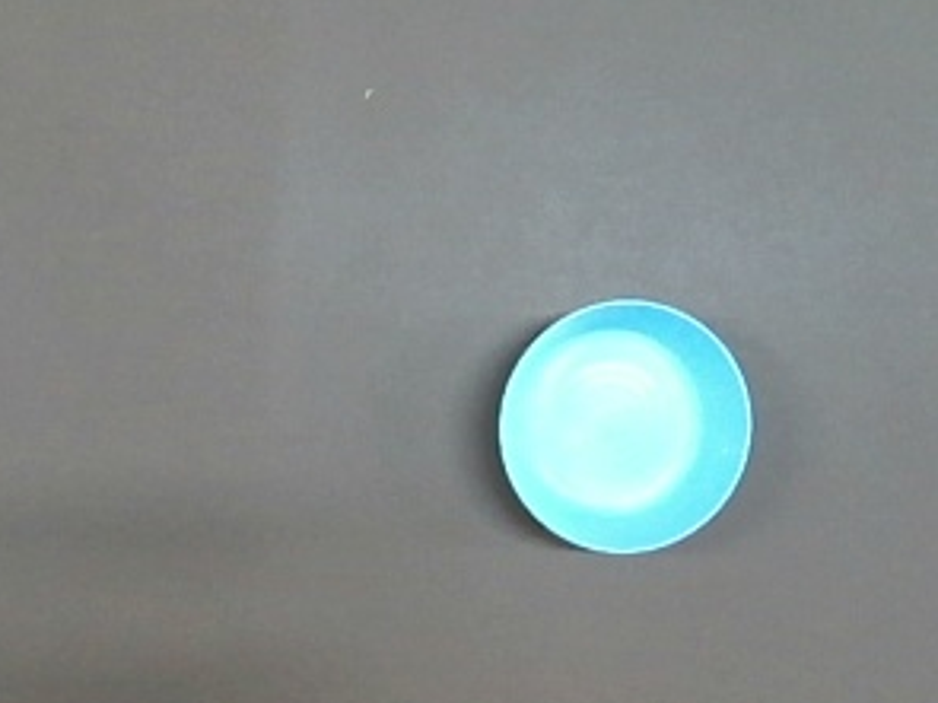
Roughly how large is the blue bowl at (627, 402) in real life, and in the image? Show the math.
Real size ≈ 12.4 cm
Edges: (626, 300), (626, 551)
Size in pixels = 551 - 300 = 251 px
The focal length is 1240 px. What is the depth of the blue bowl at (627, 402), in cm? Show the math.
Depth = focal length · real size / size in pixels = 1240 · 12.4 / 251 = 61.3 cm
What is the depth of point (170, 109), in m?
0.607
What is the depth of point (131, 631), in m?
0.638
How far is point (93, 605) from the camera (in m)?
0.636
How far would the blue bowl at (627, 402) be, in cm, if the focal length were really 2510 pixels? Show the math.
Depth = focal length · real size / size in pixels = 2510 · 12.4 / 251 = 124.0 cm
